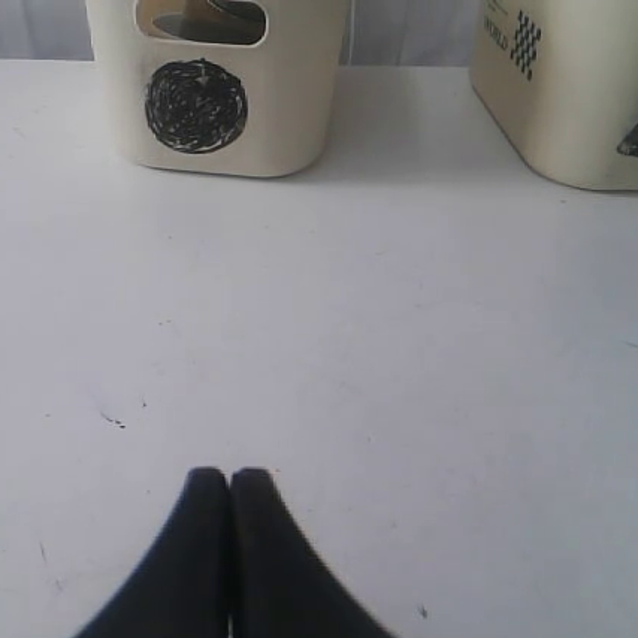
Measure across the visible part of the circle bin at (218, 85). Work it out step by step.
Actual size ≈ 14.7 cm
Edges: (105, 88), (332, 88)
Apparent size = 332 − 105 = 227 px
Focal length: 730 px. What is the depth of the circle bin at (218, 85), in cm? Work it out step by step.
Depth = focal length × actual size / apparent size = 730 × 14.7 / 227 = 47.3 cm
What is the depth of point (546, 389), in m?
0.352
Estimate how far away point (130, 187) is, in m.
0.498
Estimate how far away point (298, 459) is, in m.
0.313
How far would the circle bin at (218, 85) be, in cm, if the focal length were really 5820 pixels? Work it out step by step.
Depth = focal length × actual size / apparent size = 5820 × 14.7 / 227 = 376.9 cm
